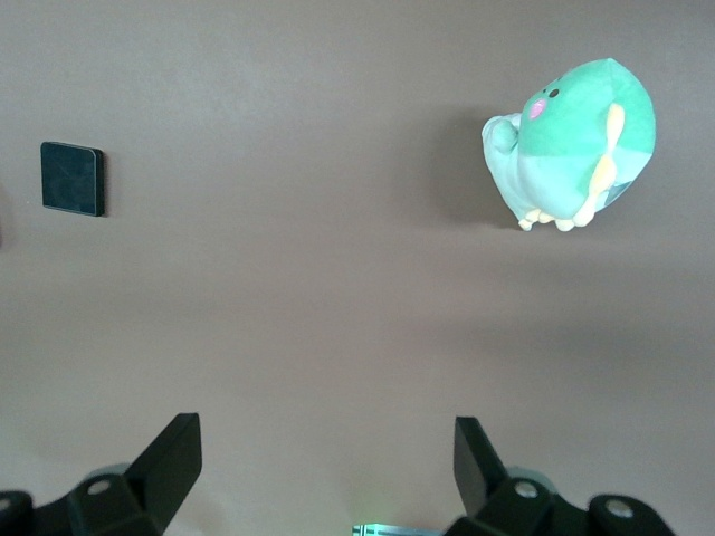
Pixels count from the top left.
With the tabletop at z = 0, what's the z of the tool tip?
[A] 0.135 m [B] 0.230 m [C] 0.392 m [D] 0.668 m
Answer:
[C]
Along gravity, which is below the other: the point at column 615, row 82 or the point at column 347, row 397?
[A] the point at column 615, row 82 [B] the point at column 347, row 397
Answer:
[B]
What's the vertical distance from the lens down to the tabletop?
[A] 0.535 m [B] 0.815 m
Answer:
[A]
